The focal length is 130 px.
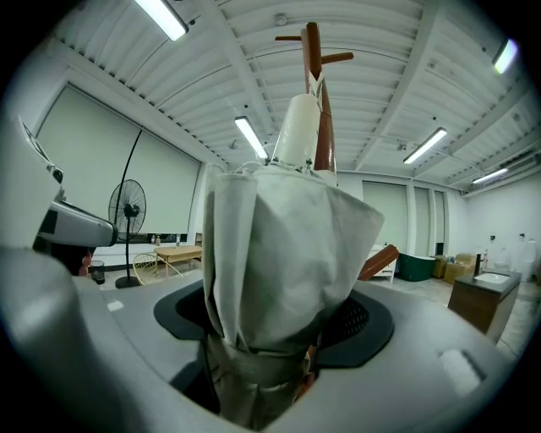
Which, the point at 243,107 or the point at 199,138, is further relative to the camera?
the point at 199,138

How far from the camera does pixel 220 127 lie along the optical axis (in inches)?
86.06

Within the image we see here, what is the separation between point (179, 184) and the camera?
2609 mm

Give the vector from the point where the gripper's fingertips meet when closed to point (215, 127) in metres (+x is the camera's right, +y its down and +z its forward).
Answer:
(-1.106, -1.737, 2.081)

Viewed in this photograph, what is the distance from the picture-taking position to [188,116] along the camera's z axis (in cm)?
181.5

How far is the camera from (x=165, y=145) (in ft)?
6.824

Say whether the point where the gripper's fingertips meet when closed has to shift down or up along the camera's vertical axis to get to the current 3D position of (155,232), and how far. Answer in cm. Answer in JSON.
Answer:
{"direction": "down", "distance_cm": 42.0}

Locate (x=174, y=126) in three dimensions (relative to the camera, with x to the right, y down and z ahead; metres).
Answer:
(-1.980, -1.728, 1.952)

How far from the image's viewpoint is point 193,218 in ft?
9.533

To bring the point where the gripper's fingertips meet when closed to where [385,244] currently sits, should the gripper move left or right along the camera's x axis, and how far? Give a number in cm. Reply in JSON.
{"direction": "right", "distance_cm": 290.2}

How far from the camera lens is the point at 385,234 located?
2599 mm

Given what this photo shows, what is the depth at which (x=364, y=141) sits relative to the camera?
6.596ft

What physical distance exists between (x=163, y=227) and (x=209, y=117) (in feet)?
8.057

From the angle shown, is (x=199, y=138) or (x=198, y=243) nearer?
(x=199, y=138)

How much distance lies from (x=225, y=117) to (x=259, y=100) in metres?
0.819

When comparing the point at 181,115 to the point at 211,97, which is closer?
the point at 211,97

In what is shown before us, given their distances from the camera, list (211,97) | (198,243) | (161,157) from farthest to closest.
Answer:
(198,243) > (161,157) > (211,97)

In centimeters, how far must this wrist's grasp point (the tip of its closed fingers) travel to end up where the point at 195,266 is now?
298.8

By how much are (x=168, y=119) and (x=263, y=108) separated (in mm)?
1936

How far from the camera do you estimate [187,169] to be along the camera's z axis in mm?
2750

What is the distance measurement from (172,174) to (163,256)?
1.836 m

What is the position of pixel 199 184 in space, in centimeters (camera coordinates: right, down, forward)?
(-186.4, -67.0, 301.0)

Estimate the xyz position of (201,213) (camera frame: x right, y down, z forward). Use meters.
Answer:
(-1.792, 0.075, 3.048)

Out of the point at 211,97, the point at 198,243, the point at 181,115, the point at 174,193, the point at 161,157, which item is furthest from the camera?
the point at 198,243

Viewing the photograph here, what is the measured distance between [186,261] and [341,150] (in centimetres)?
429.8

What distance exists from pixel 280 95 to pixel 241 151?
188.6 centimetres

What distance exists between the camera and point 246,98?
1.523 meters
